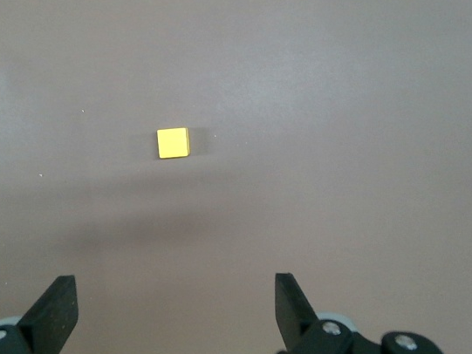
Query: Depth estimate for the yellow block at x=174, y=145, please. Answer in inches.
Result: roughly 24.0 in
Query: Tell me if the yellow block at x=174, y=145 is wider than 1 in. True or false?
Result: true
